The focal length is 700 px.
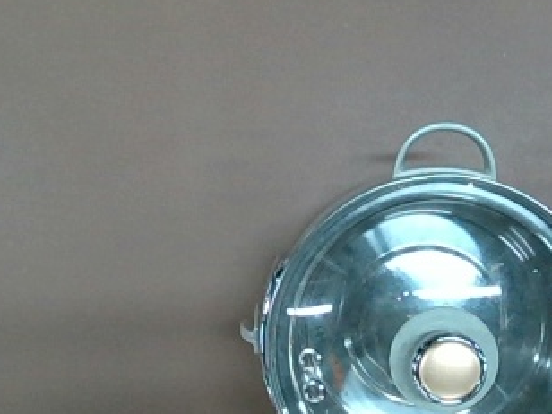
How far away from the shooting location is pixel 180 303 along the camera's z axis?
614 mm

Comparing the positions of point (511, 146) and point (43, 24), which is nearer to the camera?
point (511, 146)

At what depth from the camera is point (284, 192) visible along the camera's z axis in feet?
1.982

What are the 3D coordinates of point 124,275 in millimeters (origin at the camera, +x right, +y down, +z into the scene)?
(-131, 60, 620)

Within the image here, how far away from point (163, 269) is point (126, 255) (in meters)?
0.035

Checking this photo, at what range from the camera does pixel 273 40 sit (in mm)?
606

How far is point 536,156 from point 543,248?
0.428 ft

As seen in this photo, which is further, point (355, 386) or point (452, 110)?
point (452, 110)

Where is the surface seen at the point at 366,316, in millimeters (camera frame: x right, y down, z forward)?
(74, 89, 554)

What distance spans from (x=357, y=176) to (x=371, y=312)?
0.119m

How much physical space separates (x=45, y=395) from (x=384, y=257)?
0.326 m

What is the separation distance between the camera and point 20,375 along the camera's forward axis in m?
0.630

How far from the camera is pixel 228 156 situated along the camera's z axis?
2.001ft

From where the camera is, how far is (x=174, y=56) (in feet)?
2.018

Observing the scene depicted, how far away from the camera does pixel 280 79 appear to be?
60.5 cm

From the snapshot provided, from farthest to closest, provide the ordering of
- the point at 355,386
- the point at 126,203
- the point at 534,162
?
1. the point at 126,203
2. the point at 534,162
3. the point at 355,386

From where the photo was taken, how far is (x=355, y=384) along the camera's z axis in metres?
0.535

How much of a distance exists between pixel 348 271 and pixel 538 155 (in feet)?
0.644

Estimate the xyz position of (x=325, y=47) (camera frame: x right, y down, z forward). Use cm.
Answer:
(4.3, -13.4, 60.1)

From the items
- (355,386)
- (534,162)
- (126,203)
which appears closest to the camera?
(355,386)

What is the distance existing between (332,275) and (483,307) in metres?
0.130

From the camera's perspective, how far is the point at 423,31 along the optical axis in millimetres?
591
